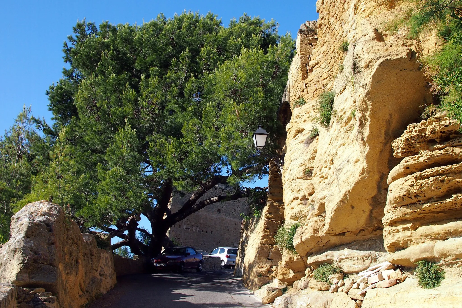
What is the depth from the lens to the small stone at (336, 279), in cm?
639.1
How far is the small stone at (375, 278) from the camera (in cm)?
552.0
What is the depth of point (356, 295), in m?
5.71
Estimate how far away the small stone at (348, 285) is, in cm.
604.3
